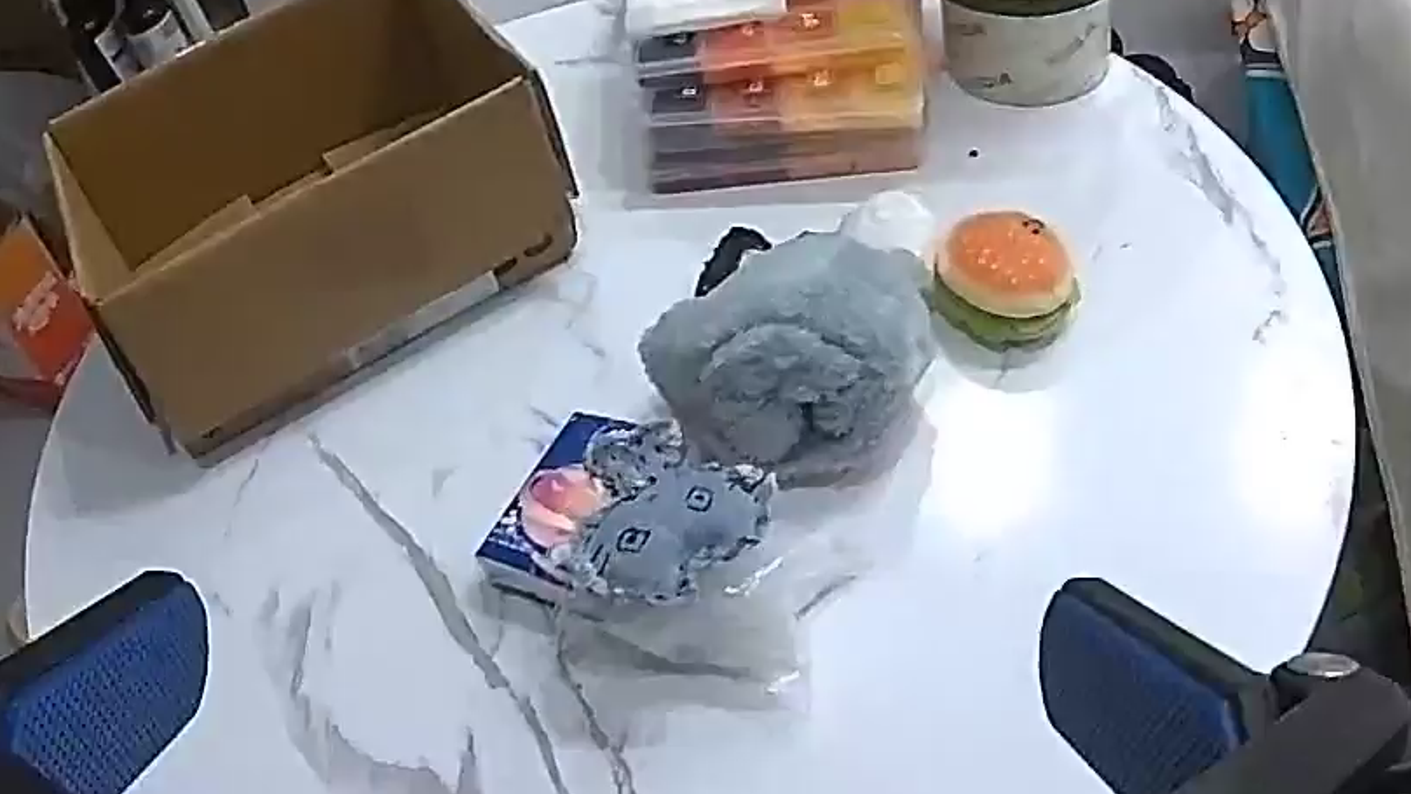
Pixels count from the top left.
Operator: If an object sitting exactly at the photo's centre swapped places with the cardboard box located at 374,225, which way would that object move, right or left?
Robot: Left
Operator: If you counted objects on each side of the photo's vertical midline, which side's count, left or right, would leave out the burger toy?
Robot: Left
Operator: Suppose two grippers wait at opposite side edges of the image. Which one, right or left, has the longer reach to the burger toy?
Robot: Left
